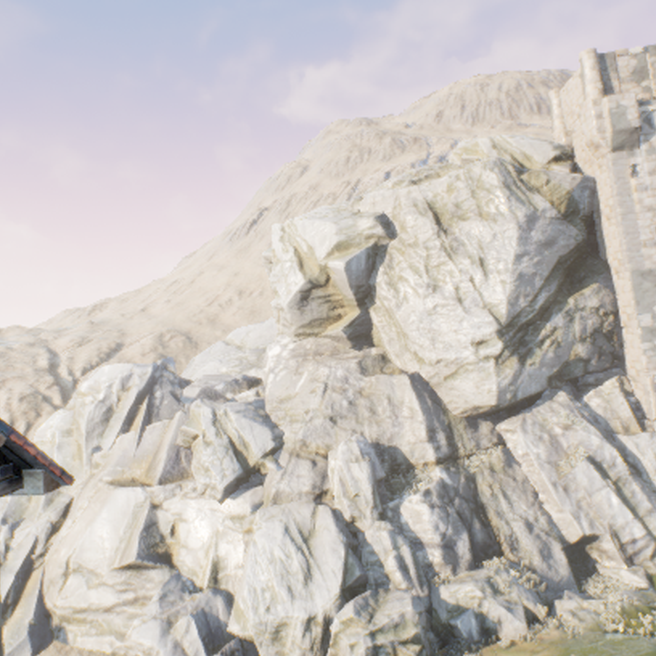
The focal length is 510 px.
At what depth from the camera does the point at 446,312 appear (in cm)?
2952

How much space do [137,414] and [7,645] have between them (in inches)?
492

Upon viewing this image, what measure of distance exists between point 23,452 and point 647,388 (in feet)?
101

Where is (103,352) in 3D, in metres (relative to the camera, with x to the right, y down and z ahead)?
(-22.45, 2.43, 49.84)

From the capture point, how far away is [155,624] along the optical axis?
868 inches

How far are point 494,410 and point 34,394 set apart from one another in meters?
33.8

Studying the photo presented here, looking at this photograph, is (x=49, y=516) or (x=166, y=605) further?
(x=49, y=516)

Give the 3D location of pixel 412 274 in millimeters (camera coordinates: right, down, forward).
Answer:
(4874, -3263, 30829)

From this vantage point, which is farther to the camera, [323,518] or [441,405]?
[441,405]

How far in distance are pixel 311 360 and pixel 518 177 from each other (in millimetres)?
16495

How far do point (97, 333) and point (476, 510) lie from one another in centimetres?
4708

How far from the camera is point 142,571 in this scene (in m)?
24.3

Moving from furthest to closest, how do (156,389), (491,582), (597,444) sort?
(156,389)
(597,444)
(491,582)

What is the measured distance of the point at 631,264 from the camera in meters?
28.5

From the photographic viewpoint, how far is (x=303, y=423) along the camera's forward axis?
28.9 meters

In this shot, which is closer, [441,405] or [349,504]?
[349,504]

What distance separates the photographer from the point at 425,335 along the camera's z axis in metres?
30.0

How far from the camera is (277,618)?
21.2 meters

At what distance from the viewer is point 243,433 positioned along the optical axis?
28.2 m

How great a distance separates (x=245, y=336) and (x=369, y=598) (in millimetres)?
25563

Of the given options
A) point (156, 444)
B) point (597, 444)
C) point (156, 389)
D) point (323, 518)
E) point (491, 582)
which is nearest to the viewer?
point (491, 582)

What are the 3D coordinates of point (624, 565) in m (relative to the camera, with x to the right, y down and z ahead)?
(13.12, 10.50, 25.04)

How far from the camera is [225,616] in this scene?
2253cm
